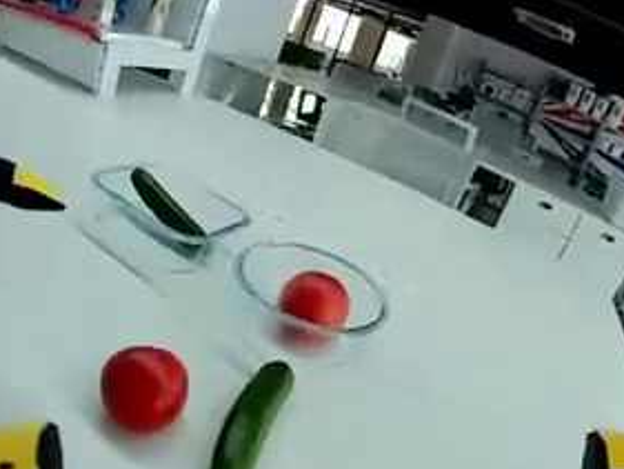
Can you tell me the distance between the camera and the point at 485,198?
2560 millimetres

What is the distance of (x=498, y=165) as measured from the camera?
247.5 cm

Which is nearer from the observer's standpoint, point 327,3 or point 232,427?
point 232,427

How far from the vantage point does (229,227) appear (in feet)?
1.783

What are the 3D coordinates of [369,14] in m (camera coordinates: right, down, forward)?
(0.772, -2.966, 5.803)

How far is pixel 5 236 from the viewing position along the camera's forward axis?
17.91 inches

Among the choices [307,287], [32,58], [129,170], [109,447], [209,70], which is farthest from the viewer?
[209,70]

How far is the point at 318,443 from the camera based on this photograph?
36.7 centimetres

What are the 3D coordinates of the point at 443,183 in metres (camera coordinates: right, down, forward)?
(0.364, -0.140, 1.260)

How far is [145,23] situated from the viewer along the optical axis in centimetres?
130.3

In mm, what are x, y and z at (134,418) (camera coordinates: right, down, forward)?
(-126, 132, 299)

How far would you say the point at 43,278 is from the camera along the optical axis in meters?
0.424

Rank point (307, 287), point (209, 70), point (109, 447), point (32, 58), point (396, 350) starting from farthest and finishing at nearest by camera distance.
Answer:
point (209, 70), point (32, 58), point (396, 350), point (307, 287), point (109, 447)

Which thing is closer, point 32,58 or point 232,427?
point 232,427

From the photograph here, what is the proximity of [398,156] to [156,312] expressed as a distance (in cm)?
99.7

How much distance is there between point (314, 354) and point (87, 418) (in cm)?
24.4

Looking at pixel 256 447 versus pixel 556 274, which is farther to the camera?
pixel 556 274

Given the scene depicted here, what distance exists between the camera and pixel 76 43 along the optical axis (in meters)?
1.073

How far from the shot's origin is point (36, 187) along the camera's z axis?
0.983 feet

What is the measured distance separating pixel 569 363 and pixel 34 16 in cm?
156.3

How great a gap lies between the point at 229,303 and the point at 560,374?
0.471m

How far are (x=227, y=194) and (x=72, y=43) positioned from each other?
738 mm

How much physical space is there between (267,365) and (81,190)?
40.9 cm
